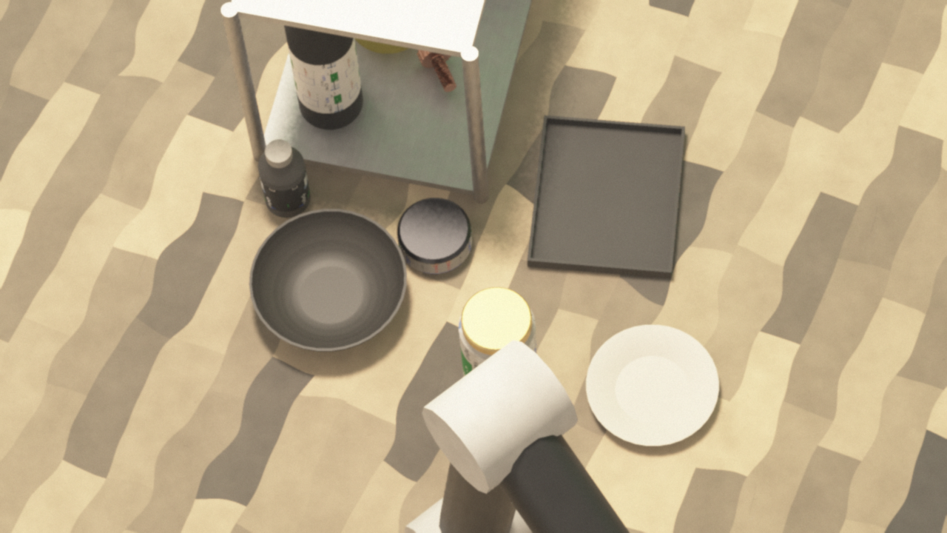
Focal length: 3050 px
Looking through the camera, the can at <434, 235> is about 3.47 m away.
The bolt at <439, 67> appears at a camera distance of 3.56 m.
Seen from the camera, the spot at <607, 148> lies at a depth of 3.55 m.
